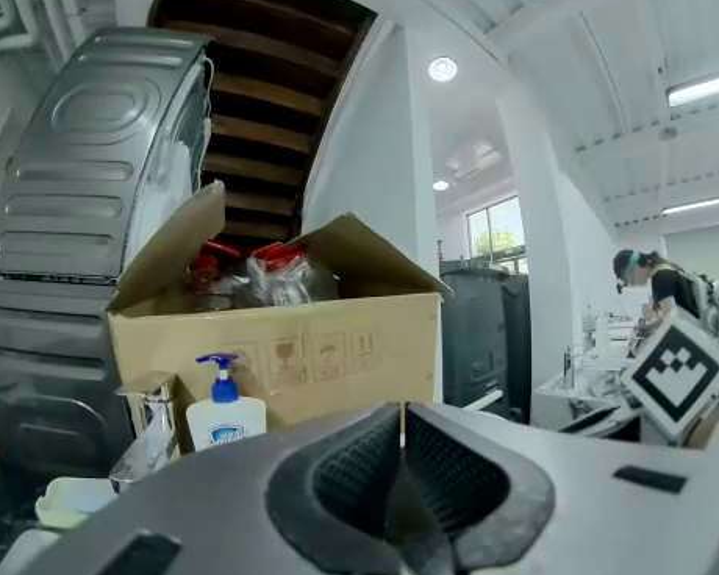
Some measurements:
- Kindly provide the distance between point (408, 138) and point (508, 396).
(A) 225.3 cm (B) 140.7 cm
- B
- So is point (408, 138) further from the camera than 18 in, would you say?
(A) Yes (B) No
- A
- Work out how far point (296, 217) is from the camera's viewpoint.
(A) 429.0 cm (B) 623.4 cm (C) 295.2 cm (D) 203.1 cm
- D
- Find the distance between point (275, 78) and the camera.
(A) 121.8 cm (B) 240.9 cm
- A
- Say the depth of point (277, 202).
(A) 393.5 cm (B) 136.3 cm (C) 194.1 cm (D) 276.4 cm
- C
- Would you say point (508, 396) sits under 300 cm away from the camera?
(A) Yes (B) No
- A
